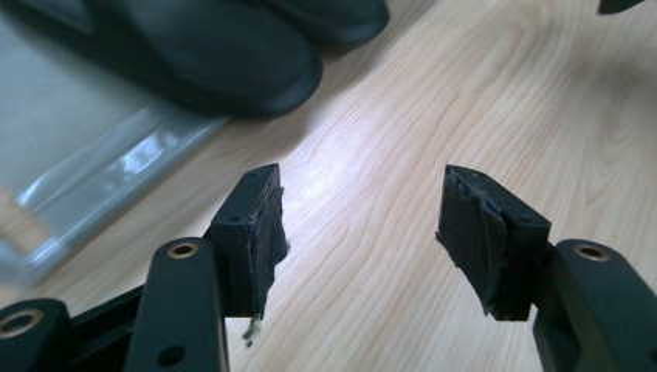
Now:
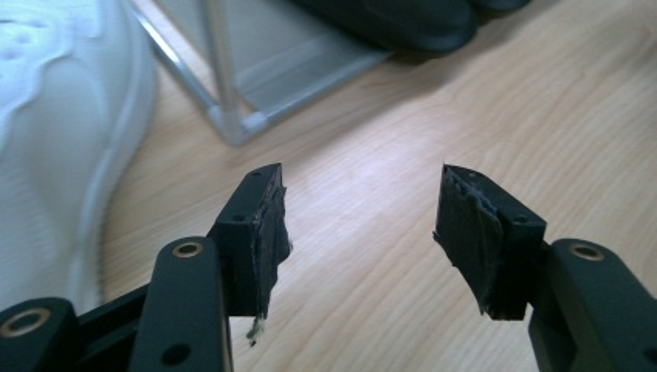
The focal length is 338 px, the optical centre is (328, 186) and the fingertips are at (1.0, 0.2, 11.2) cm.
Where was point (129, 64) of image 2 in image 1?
out of view
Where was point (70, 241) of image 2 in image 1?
out of view
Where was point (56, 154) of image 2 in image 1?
out of view
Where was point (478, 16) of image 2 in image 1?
[330, 50]
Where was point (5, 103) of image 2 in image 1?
out of view
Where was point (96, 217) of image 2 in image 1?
out of view
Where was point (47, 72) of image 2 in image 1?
out of view
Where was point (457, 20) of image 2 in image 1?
[295, 69]
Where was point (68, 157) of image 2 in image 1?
out of view
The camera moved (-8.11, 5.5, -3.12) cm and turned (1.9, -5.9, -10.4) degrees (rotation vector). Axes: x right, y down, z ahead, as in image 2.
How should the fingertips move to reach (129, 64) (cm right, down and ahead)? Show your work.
In image 1: out of view, so can't triangulate
Depth: about 18.6 cm
Right of the camera: about -11.1 cm
Down from the camera: about -6.8 cm
From the fingertips = (right, down, depth) - fingertips = (-11.1, -6.8, 18.6) - (1.0, 0.2, 11.2) = (-12.1, -7.0, 7.4) cm
Between the fingers? no
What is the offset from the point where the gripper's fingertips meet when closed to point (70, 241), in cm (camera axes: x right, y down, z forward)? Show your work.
In image 1: out of view, so can't triangulate
Depth: about 14.0 cm
Right of the camera = (x - centre x) * depth / focal length = (70 - 328) * 14.0 / 338 = -10.7 cm
Down from the camera = (y - centre y) * depth / focal length = (241 - 186) * 14.0 / 338 = 2.3 cm
From the fingertips = (right, down, depth) - fingertips = (-10.7, 2.3, 14.0) - (1.0, 0.2, 11.2) = (-11.7, 2.1, 2.8) cm
Between the fingers? no
